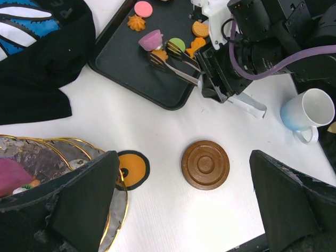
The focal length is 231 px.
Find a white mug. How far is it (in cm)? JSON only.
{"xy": [306, 109], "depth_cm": 55.3}
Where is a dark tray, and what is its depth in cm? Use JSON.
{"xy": [128, 63], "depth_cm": 53.1}
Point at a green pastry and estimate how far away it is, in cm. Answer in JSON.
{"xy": [177, 44], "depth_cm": 56.5}
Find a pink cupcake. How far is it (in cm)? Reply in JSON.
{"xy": [151, 39], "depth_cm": 50.8}
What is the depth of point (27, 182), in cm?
22.6
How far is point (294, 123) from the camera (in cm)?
54.9
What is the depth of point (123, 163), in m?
0.476
